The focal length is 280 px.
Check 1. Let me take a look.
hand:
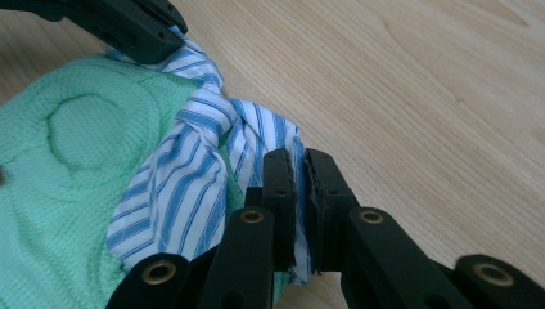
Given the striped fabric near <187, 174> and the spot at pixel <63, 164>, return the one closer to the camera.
the striped fabric near <187, 174>

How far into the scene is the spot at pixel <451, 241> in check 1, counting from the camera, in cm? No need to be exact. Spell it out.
twelve centimetres

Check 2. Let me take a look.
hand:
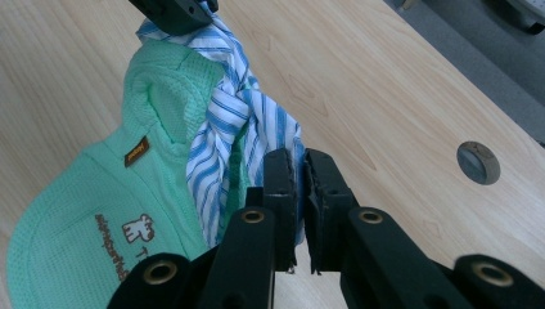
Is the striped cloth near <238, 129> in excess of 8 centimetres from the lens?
yes

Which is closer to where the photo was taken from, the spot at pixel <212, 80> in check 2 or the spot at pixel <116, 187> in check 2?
the spot at pixel <212, 80> in check 2

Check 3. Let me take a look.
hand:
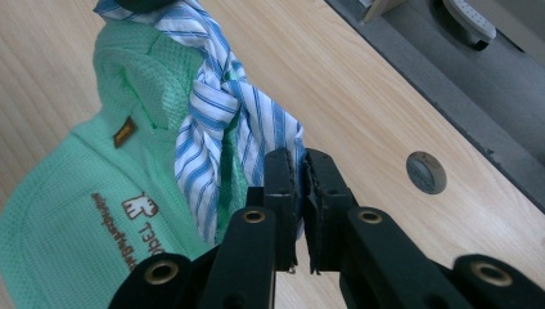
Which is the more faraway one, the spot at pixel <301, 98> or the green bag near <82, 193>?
the spot at pixel <301, 98>

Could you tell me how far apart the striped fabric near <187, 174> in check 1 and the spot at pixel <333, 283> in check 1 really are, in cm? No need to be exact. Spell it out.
seven centimetres

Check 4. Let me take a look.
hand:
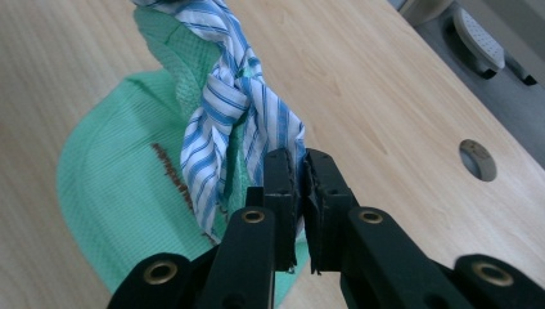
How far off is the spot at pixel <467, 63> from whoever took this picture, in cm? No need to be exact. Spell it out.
one hundred forty-six centimetres

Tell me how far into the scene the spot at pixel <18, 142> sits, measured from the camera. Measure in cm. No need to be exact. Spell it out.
seventeen centimetres

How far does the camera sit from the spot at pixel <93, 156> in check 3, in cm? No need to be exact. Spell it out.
twenty-two centimetres

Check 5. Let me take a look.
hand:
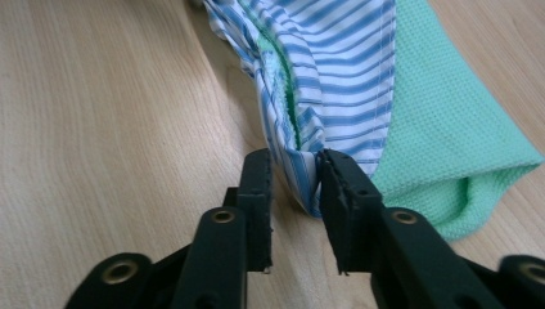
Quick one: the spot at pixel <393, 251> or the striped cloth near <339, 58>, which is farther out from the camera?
the striped cloth near <339, 58>

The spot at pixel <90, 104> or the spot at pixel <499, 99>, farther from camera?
the spot at pixel <499, 99>

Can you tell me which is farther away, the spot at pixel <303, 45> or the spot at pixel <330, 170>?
the spot at pixel <303, 45>

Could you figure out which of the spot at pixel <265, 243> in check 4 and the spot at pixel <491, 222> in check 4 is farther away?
the spot at pixel <491, 222> in check 4

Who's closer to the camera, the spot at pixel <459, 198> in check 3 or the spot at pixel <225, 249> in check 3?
the spot at pixel <225, 249> in check 3

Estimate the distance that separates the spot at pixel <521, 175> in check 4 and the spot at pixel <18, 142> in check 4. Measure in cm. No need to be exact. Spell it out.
forty-five centimetres

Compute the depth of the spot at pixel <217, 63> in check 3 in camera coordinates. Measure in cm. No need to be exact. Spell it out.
ten centimetres

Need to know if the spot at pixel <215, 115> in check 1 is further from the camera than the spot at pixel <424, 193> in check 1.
no

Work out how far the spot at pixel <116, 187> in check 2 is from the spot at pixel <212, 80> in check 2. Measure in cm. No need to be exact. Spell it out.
fifteen centimetres

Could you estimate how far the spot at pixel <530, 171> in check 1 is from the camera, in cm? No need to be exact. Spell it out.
twelve centimetres

